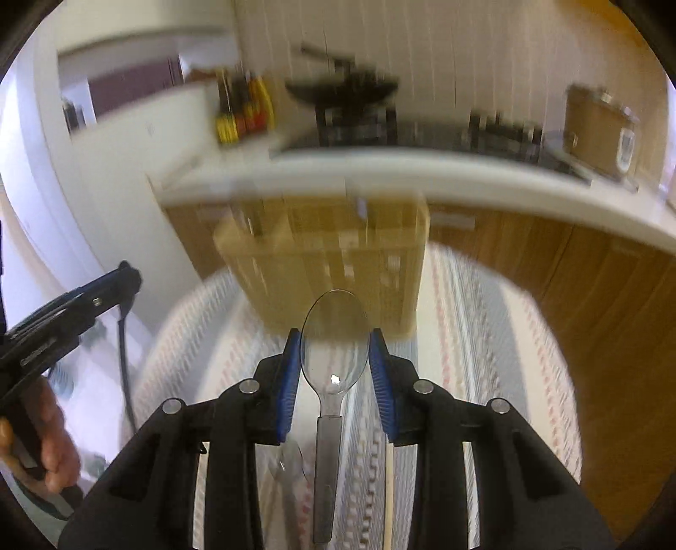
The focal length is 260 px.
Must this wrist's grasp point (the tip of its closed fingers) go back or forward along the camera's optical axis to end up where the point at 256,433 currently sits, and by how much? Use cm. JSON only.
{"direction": "back", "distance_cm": 6.6}

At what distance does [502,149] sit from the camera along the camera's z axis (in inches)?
17.20

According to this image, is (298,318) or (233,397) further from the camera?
(298,318)

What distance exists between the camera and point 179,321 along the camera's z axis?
0.347m

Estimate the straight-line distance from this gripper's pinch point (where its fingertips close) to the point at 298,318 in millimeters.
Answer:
131

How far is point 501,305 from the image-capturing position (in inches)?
10.95

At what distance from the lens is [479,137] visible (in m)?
0.507

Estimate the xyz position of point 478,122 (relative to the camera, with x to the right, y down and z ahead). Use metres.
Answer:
(0.369, -0.397, 0.518)

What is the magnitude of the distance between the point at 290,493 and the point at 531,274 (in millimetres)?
562

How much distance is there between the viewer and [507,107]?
0.631 m

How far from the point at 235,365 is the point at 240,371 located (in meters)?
0.011

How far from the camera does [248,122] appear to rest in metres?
0.734

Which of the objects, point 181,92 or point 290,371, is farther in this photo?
point 181,92

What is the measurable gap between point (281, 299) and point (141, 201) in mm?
572

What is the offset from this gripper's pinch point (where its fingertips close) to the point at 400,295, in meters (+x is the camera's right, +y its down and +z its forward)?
(0.052, -0.020, 0.082)

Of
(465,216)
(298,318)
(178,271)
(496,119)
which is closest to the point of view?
(298,318)

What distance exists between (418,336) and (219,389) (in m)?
0.236

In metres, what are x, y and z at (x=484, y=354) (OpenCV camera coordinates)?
(0.162, 0.086, 0.242)

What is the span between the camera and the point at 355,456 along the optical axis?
0.637 ft

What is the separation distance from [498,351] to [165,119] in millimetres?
888

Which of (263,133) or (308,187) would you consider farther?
(263,133)

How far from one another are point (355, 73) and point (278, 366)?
21.73 inches

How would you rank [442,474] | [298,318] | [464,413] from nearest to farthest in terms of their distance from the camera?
[442,474] < [464,413] < [298,318]

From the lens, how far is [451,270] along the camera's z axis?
33.6 cm

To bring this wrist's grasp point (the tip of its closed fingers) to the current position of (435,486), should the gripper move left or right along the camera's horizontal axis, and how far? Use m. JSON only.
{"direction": "right", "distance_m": 0.021}

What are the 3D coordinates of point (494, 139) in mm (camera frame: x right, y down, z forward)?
(390, -334, 492)

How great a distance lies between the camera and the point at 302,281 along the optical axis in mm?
211
